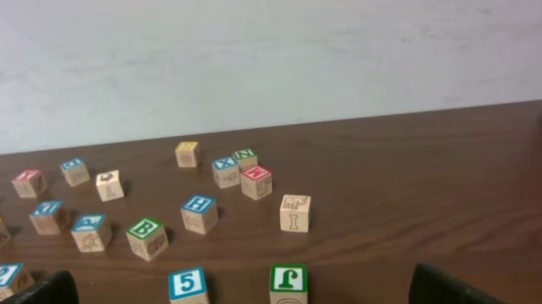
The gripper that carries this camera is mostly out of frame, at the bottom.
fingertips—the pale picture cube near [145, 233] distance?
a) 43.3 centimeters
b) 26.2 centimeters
b)
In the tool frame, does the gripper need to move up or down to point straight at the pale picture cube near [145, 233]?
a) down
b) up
a)
